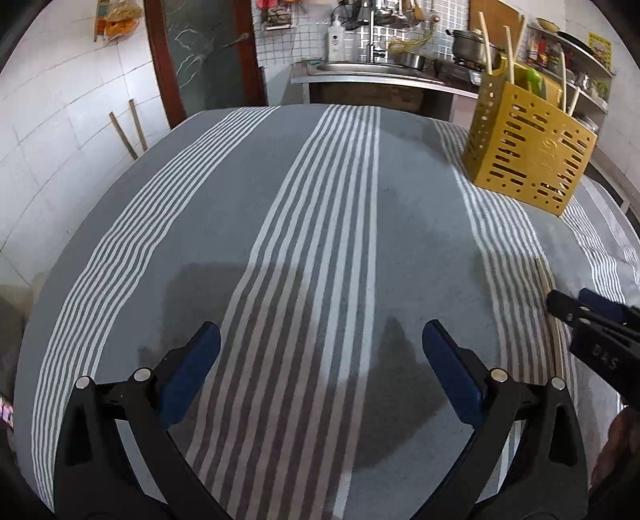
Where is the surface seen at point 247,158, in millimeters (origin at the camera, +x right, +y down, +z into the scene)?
(-83, -110, 260)

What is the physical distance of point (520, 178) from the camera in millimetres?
201

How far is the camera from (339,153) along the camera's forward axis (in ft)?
0.851

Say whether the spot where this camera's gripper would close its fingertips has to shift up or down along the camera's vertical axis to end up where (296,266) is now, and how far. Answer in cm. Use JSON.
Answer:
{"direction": "up", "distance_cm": 2.7}

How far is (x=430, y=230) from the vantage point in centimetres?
18.4

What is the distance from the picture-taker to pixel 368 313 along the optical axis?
0.142m

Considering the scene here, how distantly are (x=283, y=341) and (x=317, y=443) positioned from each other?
0.060 m

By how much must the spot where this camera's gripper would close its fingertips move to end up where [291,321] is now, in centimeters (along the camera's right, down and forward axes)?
(-1.6, 0.4, 0.9)

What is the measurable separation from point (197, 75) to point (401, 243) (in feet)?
4.995

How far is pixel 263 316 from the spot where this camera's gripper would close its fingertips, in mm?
35

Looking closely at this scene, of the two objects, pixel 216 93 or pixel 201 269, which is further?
pixel 216 93

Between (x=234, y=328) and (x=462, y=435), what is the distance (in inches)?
5.78

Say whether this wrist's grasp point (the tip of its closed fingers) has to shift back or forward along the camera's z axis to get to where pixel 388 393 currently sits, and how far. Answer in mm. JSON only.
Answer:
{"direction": "back", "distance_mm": 19}

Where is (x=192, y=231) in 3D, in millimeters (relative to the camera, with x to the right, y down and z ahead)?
(-107, -19, 187)

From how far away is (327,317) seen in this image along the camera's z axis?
14.1cm

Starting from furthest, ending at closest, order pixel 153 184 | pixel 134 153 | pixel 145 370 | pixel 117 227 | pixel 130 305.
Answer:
1. pixel 134 153
2. pixel 153 184
3. pixel 117 227
4. pixel 130 305
5. pixel 145 370

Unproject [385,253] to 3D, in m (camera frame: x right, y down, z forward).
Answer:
(0.046, -0.001, 0.171)

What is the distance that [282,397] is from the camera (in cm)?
11.1

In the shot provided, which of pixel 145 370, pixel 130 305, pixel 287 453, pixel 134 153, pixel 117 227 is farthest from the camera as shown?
pixel 134 153

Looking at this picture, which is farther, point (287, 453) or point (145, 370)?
point (287, 453)

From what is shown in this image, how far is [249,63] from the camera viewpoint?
1002mm

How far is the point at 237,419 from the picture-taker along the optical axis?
102 millimetres

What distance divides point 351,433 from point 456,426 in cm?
5.9

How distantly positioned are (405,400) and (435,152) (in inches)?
11.07

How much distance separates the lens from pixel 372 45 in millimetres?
881

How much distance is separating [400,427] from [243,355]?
0.093m

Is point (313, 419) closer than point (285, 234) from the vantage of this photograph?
Yes
